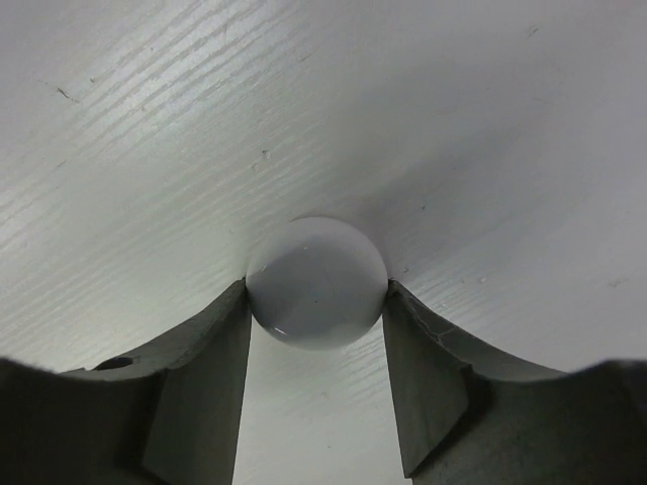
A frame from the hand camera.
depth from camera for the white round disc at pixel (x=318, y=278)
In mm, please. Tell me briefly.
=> I'd say 128 mm.
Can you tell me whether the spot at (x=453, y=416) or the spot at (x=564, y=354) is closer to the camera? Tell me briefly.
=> The spot at (x=453, y=416) sits closer.
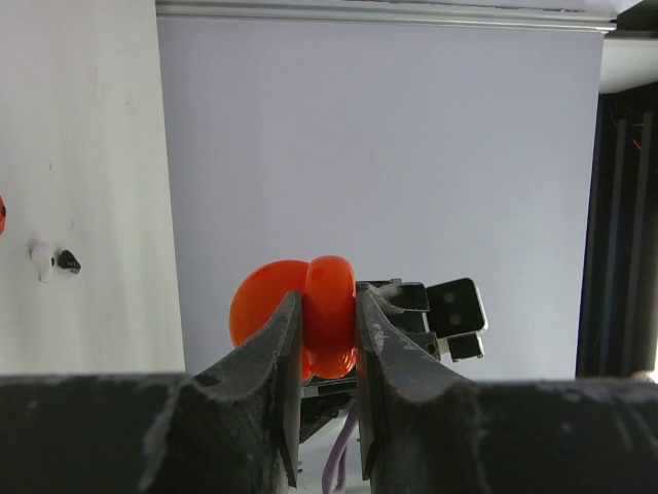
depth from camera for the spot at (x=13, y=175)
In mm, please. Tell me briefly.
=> I'd say 286 mm.
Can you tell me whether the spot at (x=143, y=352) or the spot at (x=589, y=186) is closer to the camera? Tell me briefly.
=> The spot at (x=143, y=352) sits closer.
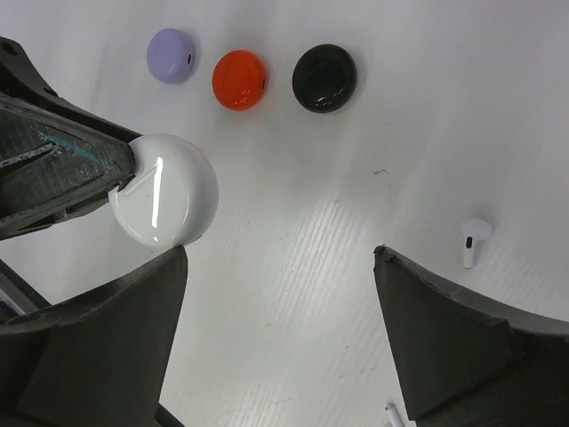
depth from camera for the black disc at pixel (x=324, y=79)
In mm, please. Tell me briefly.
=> I'd say 249 mm.
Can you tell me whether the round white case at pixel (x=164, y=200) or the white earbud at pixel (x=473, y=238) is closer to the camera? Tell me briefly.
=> The round white case sits closer.
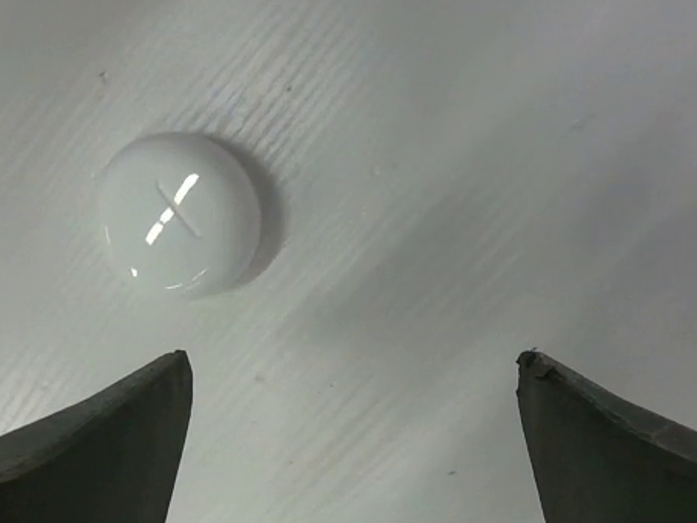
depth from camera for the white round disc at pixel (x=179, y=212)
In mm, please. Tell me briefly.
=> I'd say 173 mm.
